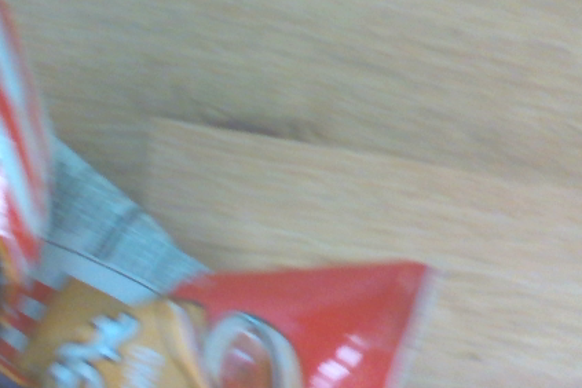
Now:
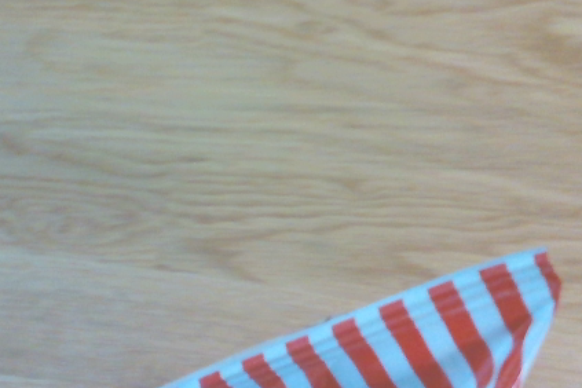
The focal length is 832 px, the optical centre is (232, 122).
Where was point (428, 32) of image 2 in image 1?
out of view
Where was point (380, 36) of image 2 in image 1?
out of view
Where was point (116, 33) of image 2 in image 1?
out of view
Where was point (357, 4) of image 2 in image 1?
out of view
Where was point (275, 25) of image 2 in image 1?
out of view
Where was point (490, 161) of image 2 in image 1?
out of view
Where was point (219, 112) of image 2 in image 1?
out of view
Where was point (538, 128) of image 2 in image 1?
out of view
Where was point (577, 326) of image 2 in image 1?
out of view
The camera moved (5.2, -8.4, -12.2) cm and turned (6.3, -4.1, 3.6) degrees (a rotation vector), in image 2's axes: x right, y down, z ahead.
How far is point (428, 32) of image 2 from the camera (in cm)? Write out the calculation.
Match in image 1: out of view, so can't triangulate
Depth by eye ≈ 38.6 cm
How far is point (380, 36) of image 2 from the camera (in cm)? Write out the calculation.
Match in image 1: out of view, so can't triangulate
Depth by eye ≈ 38.7 cm
